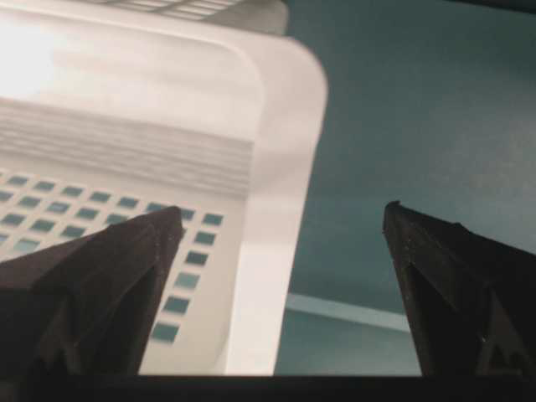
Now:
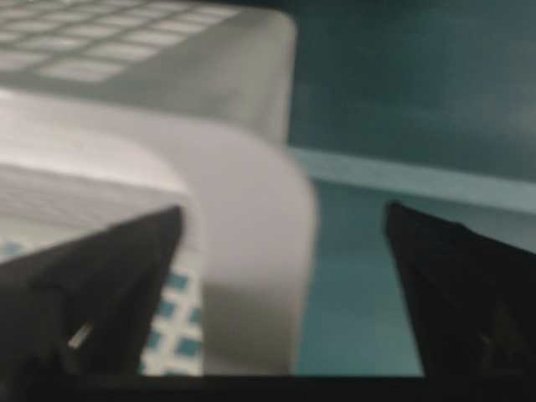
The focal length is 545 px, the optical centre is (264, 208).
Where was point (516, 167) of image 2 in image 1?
[381, 303]
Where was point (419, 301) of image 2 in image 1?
on the gripper
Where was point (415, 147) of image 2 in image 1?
[323, 290]
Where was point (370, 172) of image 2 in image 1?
[297, 302]
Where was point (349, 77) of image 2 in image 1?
hidden
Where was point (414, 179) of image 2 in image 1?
[323, 306]
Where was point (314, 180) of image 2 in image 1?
hidden
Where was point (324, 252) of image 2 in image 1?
hidden
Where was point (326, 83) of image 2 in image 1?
hidden
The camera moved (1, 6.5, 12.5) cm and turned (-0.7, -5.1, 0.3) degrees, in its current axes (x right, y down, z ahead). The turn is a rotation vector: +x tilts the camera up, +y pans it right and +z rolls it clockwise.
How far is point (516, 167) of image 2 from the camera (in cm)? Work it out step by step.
Same point in image 1: (381, 303)
Lens distortion: small
Corrected for the turn = (381, 303) rotated by (0.7, 5.1, -0.3) degrees = (433, 298)
Parallax in y = 298 - 167 = 131 px
Pixels from centre = 298 - 208 = 90 px
Depth = (focal length * move down - pixels from centre * move ahead) / parallax = (545 * 6.5 - 90 * 12.5) / 131 = (3542.5 - 1125) / 131 = 2417.5 / 131 = 18.5 cm
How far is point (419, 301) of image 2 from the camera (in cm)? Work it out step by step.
Same point in image 1: it moves with the camera, so can't triangulate
Depth ≈ 13.6 cm
